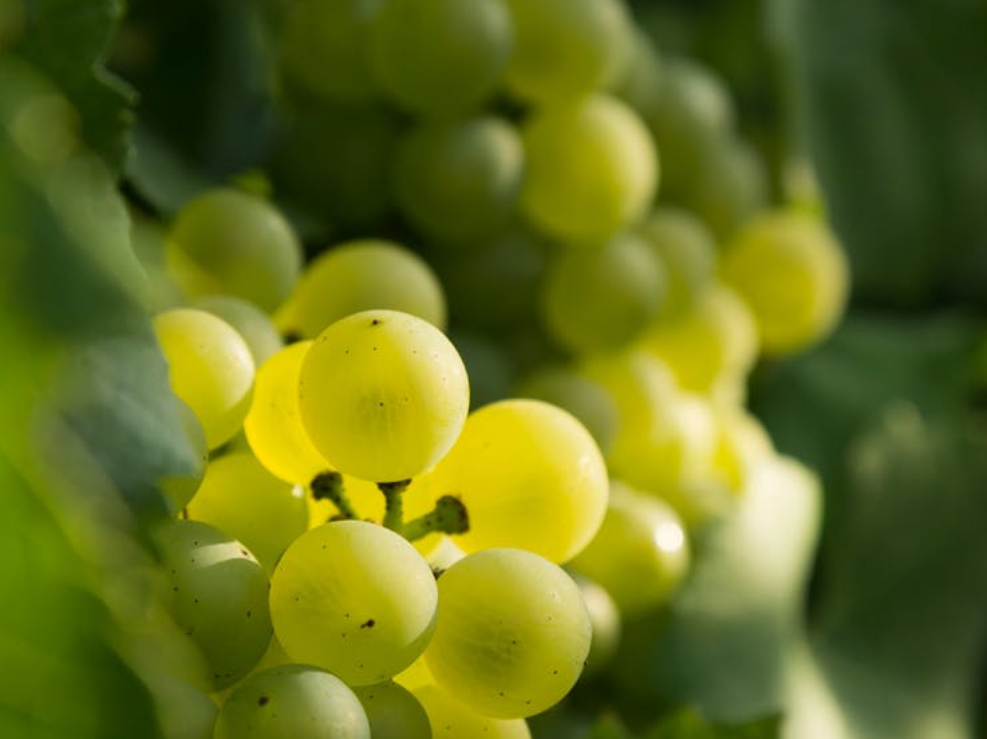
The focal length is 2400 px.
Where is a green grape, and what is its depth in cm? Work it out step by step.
Location: (525, 479)
Endpoints: (460, 439), (599, 522)
Size in the image = √((599 - 460)² + (522 - 439)²) = 162 px
Actual size ≈ 1.4 cm
Depth = focal length × actual size / size in the image = 2400 × 1.4 / 162 = 20.7 cm
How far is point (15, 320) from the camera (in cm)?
15.2
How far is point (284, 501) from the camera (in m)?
0.20
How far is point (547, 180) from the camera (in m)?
0.26
